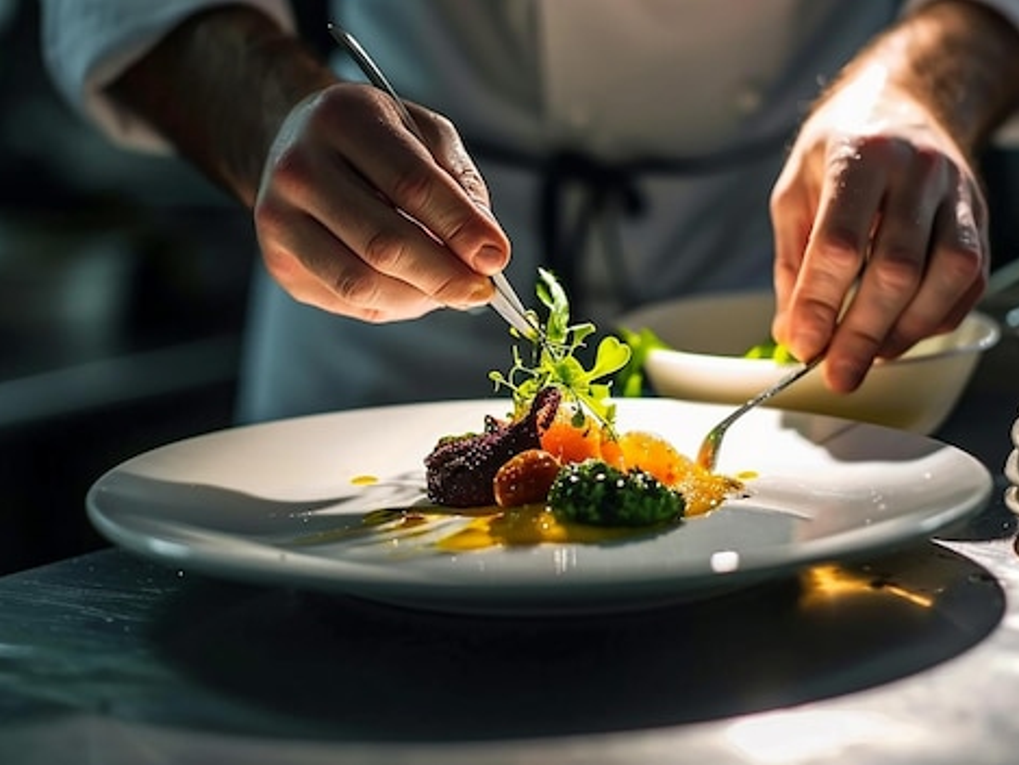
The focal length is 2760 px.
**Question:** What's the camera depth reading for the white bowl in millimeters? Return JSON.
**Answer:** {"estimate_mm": 1099}

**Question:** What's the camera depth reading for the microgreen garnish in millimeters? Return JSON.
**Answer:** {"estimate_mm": 1024}

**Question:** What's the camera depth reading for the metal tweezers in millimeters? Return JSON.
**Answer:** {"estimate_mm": 1030}

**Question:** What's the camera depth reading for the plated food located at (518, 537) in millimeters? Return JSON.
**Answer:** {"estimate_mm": 934}

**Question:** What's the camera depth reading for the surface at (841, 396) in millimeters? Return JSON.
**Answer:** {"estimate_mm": 1099}

